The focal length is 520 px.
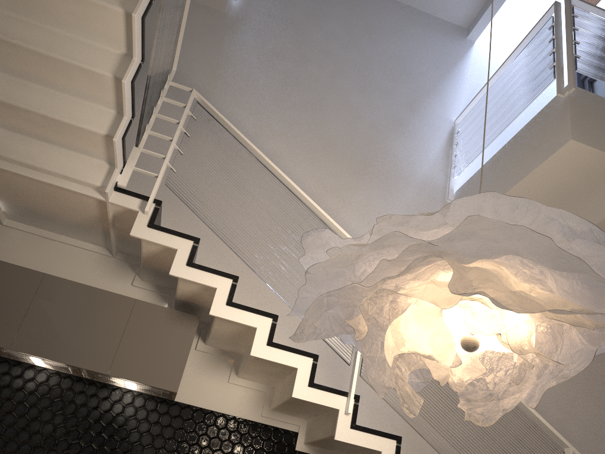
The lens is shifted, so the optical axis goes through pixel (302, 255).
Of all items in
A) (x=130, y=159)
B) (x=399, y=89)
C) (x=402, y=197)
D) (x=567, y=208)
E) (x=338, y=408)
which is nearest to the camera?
(x=338, y=408)

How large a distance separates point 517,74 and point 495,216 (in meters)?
3.81

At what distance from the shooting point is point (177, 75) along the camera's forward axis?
15.7ft

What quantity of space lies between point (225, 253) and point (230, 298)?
1.14m

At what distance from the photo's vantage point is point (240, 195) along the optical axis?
11.1 ft

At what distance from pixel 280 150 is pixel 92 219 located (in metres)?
1.87

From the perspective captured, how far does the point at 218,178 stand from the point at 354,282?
6.68ft

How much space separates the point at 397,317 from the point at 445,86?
4.70 meters

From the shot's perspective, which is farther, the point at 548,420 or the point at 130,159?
the point at 548,420

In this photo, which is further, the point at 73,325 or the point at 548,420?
the point at 548,420

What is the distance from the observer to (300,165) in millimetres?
4770

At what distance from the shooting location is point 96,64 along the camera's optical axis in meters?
2.77

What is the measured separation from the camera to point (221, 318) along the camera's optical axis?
326 cm

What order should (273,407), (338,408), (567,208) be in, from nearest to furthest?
1. (338,408)
2. (273,407)
3. (567,208)

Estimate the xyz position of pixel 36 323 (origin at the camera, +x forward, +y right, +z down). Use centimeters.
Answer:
(330, -167, 43)

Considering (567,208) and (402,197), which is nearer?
(567,208)

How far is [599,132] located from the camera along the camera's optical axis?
3622 mm

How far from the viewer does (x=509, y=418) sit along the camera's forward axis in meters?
3.27

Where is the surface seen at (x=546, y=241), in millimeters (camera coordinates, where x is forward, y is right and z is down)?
(1098, 513, -30)

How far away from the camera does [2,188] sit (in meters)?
3.43

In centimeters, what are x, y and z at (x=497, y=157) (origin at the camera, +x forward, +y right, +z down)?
(446, 167, -84)

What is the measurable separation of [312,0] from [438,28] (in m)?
1.53

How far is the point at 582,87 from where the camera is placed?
605 cm
